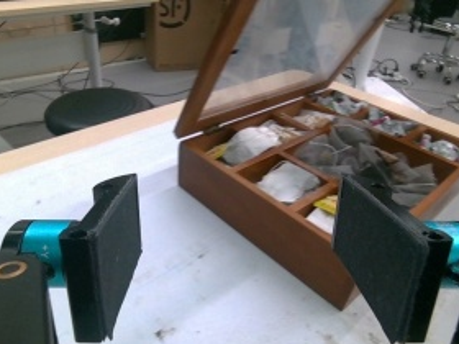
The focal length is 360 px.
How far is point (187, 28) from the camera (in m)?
2.447
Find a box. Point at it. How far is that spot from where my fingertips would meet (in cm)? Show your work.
Where the fingertips would meet: pixel (238, 202), depth ≈ 11.2 cm
Box: pixel (287, 43), depth ≈ 32.3 cm
Ahead = object depth - fingertip depth = 32.3 - 11.2 = 21.1 cm
Right of the fingertips ≈ 6.4 cm
Down from the fingertips ≈ -14.2 cm
Distance = √(ahead² + right² + down²) = √(21.1² + 6.4² + (-14.2)²) = 26.2 cm
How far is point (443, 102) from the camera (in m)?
2.310
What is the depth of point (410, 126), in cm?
40.5
